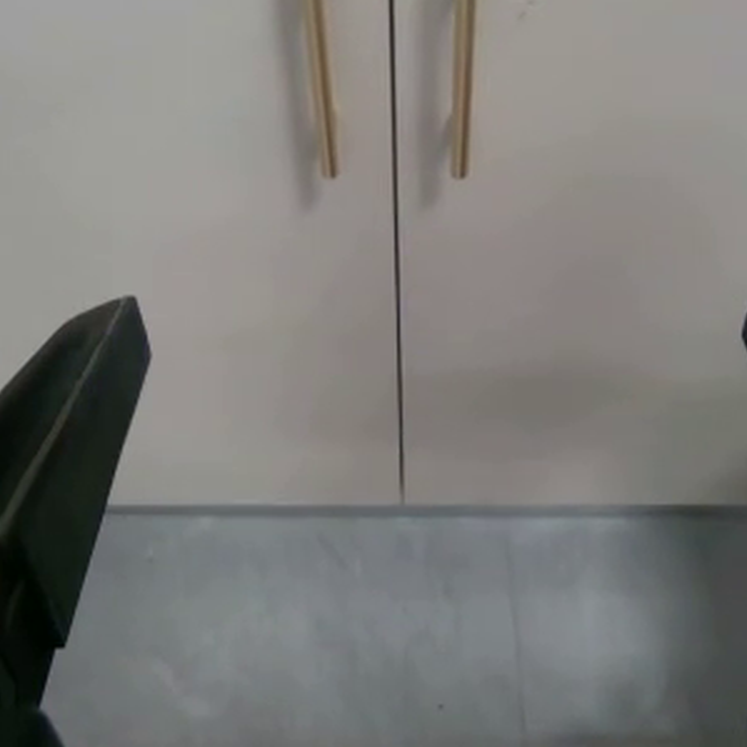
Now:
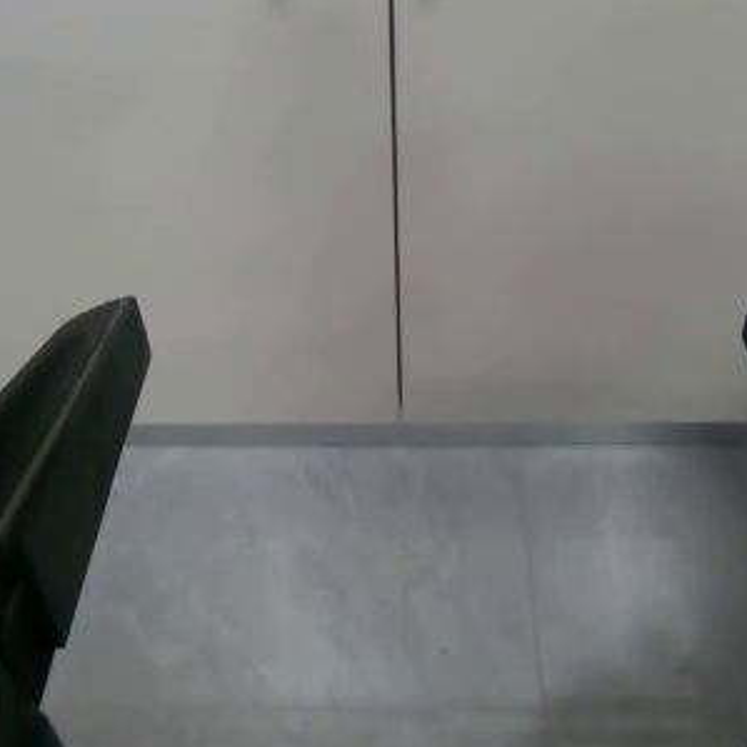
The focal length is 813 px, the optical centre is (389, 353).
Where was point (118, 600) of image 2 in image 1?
[157, 659]
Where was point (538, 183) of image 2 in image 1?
[519, 331]
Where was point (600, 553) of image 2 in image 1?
[578, 616]
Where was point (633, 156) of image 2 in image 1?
[598, 311]
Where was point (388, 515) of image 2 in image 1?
[391, 581]
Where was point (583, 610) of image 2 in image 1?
[561, 669]
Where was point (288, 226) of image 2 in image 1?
[309, 361]
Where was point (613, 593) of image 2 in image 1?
[588, 653]
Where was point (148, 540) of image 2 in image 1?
[181, 604]
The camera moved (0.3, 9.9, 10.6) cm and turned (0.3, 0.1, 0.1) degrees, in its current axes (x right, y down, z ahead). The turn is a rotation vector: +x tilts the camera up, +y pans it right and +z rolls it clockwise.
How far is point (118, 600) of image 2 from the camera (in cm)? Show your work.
In image 1: (157, 659)
Lens distortion: small
Corrected for the turn = (157, 659) rotated by (-0.3, -0.1, -0.1) degrees = (156, 664)
Parallax in y = 664 - 600 = 64 px
Pixels from centre = 664 - 353 = 311 px
Depth = (focal length * move down - pixels from centre * move ahead) / parallax = (813 * 9.9 - 311 * 10.6) / 64 = (8048.7 - 3296.6) / 64 = 4752.1 / 64 = 74.3 cm
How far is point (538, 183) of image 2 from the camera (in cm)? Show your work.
In image 1: (519, 331)
Lens distortion: small
Corrected for the turn = (519, 331) rotated by (-0.3, -0.1, -0.1) degrees = (517, 335)
Parallax in y = 335 - 183 = 152 px
Pixels from centre = 335 - 353 = -18 px
Depth = (focal length * move down - pixels from centre * move ahead) / parallax = (813 * 9.9 - (-18) * 10.6) / 152 = (8048.7 - (-190.8)) / 152 = 8239.5 / 152 = 54.2 cm
